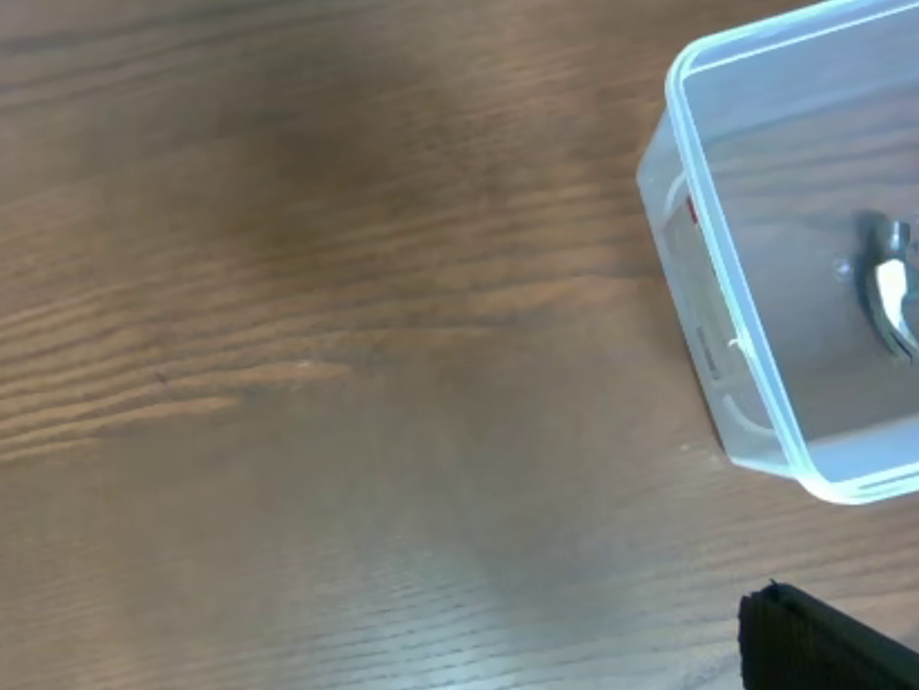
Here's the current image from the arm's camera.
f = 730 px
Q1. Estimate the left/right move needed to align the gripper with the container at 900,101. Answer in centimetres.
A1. right 26.5

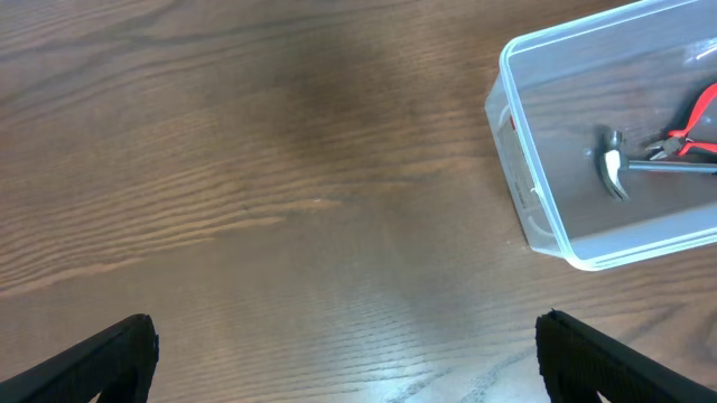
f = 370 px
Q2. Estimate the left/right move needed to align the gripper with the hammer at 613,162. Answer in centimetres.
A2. right 24.9

